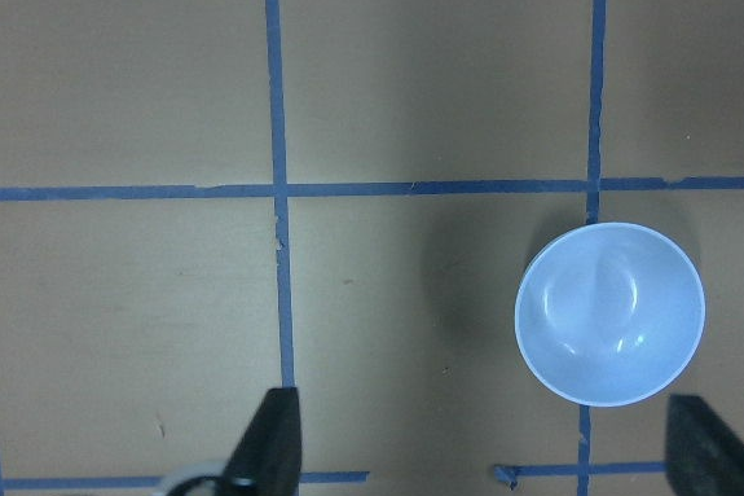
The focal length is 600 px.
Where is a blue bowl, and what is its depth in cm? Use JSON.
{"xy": [611, 297], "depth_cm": 47.3}
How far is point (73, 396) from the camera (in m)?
0.480
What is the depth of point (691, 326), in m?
0.433
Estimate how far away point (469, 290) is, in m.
0.476
